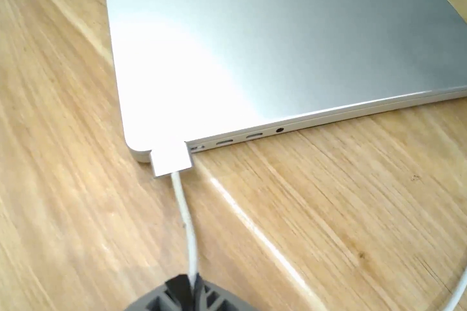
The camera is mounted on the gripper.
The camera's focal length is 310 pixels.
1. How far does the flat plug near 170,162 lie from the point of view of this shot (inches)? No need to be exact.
5 in
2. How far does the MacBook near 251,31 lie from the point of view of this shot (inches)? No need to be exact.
6 in
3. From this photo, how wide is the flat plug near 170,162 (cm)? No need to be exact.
2 cm
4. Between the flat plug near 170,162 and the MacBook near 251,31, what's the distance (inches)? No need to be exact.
4 in
